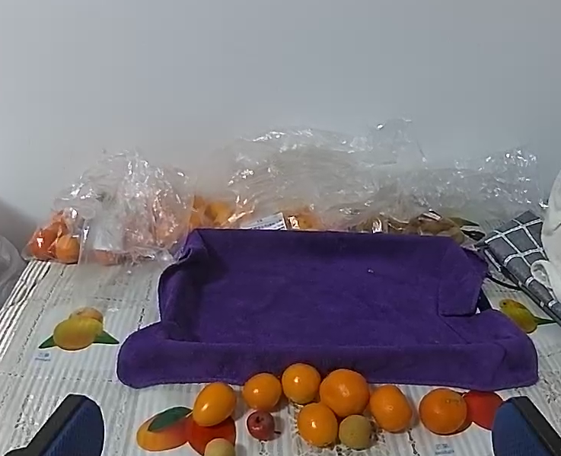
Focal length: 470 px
Seen from the camera, of the spot at <470, 268> and the spot at <390, 155> the further one is the spot at <390, 155>.
The distance between the lens and the spot at <141, 275> is 542 mm.
The spot at <374, 362> appears at a camera distance of 396 mm.
The spot at <527, 230> is at a depth of 577 mm.
Relative to the camera, the spot at <381, 428> sits at a depth of 357 mm.
